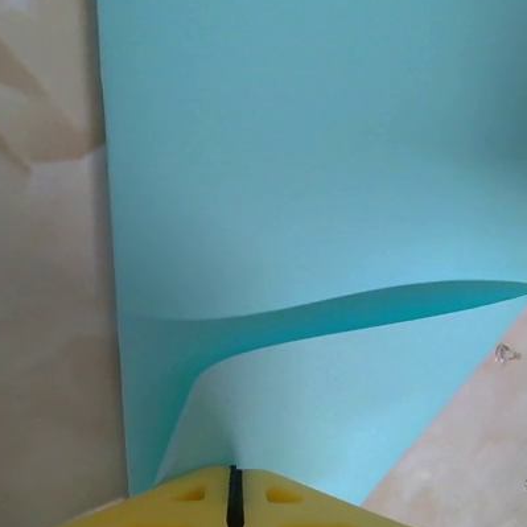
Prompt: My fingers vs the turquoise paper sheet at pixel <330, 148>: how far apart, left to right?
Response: right by 1.8 centimeters

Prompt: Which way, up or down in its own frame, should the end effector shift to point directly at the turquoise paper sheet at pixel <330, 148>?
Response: up

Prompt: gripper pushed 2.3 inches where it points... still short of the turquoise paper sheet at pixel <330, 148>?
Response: no

